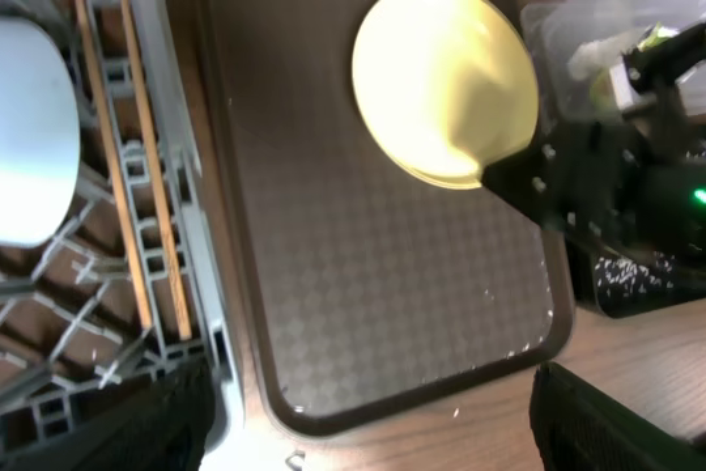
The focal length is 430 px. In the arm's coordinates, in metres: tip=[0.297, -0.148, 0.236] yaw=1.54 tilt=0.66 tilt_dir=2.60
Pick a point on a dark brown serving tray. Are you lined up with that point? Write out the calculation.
Dark brown serving tray: at (408, 280)
Spot straight below the gripper: (250, 312)
Gap right in the image ≈ 0.130 m
Gap up in the image ≈ 0.025 m
Image right, in the arm's axes = (cos(yaw), sin(yaw)) = (cos(1.54), sin(1.54)) = (0.031, 1.000)
Image up, in the arm's axes = (-sin(yaw), cos(yaw)) = (-1.000, 0.031)
Move = gap right × image right + gap up × image up = 0.130 × (0.031, 1.000) + 0.025 × (-1.000, 0.031) = (-0.021, 0.131) m
Target = tip + move = (0.297, -0.148) + (-0.021, 0.131) = (0.276, -0.017) m
Length of the move = √((-0.021)² + 0.131²) = 0.133 m
Lined up (within 0.02 m)? 0.133 ≥ 0.02, so no
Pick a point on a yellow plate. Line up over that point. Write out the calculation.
Yellow plate: at (443, 72)
Spot straight below the gripper: (250, 312)
Gap right in the image ≈ 0.161 m
Gap up in the image ≈ 0.215 m
Image right, in the arm's axes = (cos(yaw), sin(yaw)) = (cos(1.54), sin(1.54)) = (0.031, 1.000)
Image up, in the arm's axes = (-sin(yaw), cos(yaw)) = (-1.000, 0.031)
Move = gap right × image right + gap up × image up = 0.161 × (0.031, 1.000) + 0.215 × (-1.000, 0.031) = (-0.210, 0.168) m
Target = tip + move = (0.297, -0.148) + (-0.210, 0.168) = (0.087, 0.020) m
Length of the move = √((-0.210)² + 0.168²) = 0.269 m
Already lined up (within 0.02 m)? 0.269 ≥ 0.02, so no
